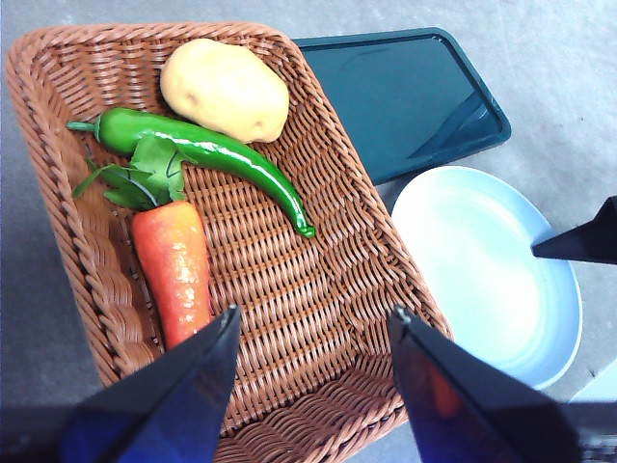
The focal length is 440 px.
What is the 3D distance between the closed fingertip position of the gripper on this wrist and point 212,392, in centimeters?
4.6

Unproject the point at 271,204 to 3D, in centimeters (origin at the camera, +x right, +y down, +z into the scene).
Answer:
(-3.4, -2.2, 33.6)

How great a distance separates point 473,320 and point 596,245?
130 mm

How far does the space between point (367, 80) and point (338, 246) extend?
212mm

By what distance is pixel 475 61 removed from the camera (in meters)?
0.544

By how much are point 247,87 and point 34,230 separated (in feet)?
0.539

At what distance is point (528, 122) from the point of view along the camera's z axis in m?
0.532

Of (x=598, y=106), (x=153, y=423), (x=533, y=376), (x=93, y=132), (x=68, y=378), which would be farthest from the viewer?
(x=598, y=106)

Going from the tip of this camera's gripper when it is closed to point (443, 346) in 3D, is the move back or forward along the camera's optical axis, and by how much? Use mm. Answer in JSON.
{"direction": "back", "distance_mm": 41}

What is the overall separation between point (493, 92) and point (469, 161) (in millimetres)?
129

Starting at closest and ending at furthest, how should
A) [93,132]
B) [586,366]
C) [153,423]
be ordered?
[153,423]
[93,132]
[586,366]

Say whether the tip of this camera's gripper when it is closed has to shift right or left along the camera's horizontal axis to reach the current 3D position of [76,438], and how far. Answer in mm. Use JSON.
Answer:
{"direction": "left", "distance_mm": 29}

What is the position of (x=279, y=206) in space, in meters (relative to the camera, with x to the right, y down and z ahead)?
(-0.028, -0.019, 0.336)

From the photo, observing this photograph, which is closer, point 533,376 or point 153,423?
point 153,423

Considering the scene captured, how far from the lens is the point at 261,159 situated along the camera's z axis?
31.7 centimetres

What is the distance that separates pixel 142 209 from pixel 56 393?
11.4cm

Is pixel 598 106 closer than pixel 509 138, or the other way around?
pixel 509 138

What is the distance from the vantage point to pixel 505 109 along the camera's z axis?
20.66 inches

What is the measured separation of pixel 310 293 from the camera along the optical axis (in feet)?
1.051

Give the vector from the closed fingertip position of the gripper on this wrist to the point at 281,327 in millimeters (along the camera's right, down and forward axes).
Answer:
(-24, 39, 168)

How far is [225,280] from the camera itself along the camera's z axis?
0.977 feet

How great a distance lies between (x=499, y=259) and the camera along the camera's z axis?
413 millimetres

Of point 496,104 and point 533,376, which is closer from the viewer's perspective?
point 533,376

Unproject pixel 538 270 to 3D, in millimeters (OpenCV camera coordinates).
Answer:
(212, 37, 420)

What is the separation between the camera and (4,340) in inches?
9.71

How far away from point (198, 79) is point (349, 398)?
0.261 metres

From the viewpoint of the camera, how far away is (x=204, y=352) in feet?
0.287
